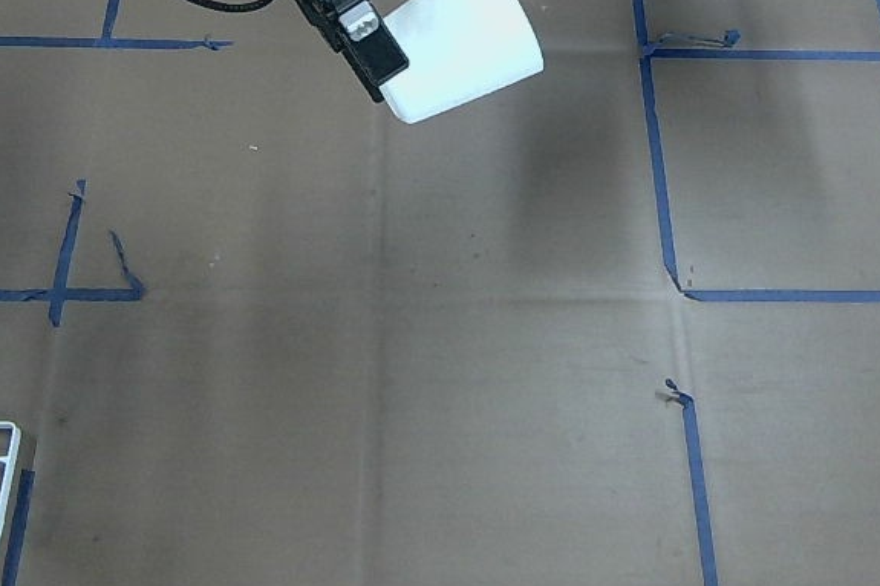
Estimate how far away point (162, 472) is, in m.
0.777
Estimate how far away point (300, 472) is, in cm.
78.3
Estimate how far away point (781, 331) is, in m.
0.857
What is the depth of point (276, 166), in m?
0.906
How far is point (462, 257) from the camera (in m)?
0.874
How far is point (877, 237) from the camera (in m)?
0.903
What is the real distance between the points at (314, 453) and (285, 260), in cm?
15.7
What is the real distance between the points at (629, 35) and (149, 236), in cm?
46.4
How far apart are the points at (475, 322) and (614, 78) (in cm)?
26.6
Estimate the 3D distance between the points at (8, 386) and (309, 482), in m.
0.241
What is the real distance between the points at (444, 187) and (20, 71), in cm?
39.1
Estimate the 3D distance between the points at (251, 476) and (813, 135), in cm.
55.5
